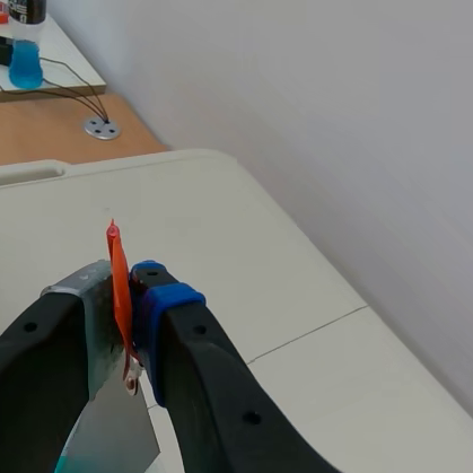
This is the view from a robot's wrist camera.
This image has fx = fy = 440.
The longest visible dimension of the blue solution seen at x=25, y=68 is 8.8 centimetres.
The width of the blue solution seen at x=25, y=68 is 5.7 centimetres.
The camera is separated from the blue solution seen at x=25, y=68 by 87.7 centimetres.
